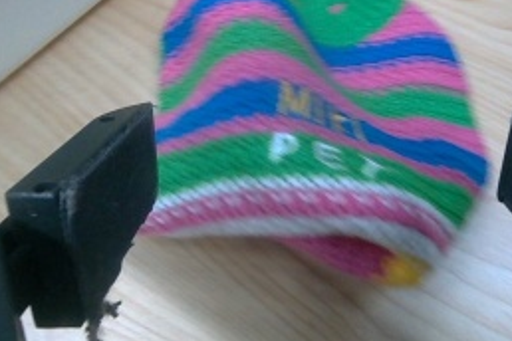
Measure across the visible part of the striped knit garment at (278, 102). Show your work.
Physical span ≈ 13.1 cm
Opposite edges: (161, 79), (482, 144)
Apparent span = sqrt((482 - 161)^2 + (144 - 79)^2) = 328 px
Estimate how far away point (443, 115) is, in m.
0.17
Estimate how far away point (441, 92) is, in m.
0.18
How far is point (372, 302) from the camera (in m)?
0.15
